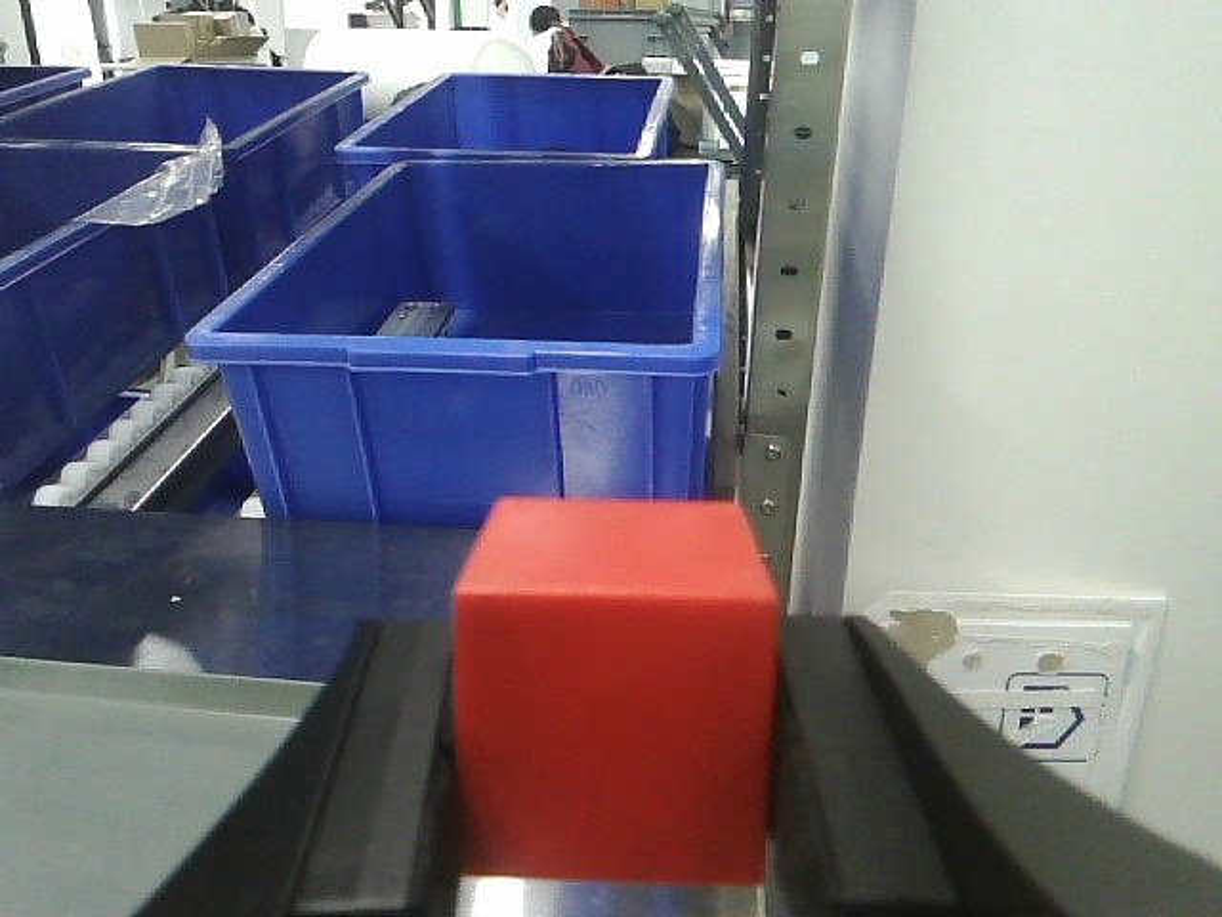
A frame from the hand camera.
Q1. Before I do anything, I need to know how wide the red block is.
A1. 0.032 meters

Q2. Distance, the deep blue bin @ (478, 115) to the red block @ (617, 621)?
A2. 1.423 meters

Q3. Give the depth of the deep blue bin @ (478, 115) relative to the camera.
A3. 1.413 meters

